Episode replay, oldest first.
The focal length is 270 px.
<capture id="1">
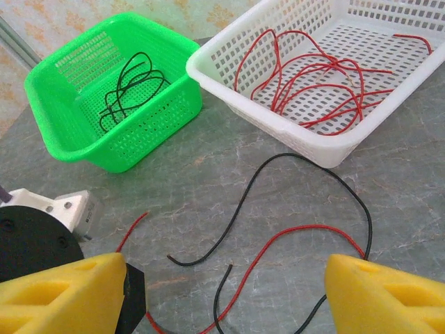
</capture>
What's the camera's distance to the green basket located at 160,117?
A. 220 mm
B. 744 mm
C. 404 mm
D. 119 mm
C. 404 mm
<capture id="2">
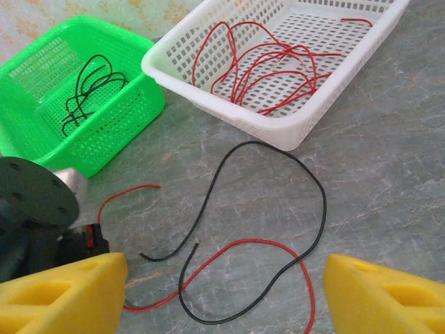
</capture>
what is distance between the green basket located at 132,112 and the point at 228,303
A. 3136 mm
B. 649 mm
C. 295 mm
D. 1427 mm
C. 295 mm
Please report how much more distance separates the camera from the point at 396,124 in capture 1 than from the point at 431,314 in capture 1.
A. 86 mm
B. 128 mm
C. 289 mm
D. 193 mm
C. 289 mm
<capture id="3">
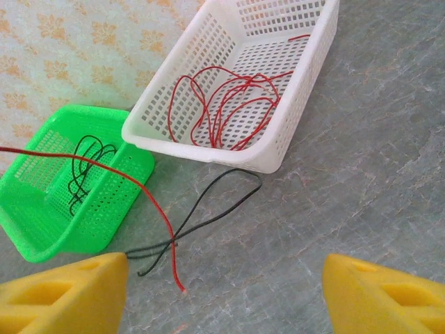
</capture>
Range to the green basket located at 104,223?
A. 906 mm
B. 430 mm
B. 430 mm
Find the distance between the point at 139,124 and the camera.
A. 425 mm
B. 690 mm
A. 425 mm
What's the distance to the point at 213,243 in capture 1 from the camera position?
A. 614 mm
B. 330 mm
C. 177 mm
B. 330 mm
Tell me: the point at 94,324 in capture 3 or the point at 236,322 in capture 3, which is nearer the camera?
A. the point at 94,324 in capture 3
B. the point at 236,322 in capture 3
A. the point at 94,324 in capture 3
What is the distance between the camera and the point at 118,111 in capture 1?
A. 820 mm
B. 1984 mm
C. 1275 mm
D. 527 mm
D. 527 mm
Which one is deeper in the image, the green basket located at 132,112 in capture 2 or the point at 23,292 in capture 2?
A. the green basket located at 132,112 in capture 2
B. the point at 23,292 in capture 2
A. the green basket located at 132,112 in capture 2
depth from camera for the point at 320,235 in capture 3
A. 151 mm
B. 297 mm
B. 297 mm
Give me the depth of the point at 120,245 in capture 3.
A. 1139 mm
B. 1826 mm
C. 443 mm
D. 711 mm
C. 443 mm
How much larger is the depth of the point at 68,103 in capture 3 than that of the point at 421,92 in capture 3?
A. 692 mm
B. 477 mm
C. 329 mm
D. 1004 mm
C. 329 mm
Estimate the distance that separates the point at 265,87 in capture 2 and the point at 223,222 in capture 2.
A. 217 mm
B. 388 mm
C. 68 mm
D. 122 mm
A. 217 mm
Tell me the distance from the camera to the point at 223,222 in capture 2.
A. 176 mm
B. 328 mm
B. 328 mm
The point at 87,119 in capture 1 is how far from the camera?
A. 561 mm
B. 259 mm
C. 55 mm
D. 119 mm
A. 561 mm
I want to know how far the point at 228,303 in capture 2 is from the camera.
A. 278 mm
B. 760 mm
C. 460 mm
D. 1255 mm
A. 278 mm
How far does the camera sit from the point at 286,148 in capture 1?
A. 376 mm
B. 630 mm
A. 376 mm
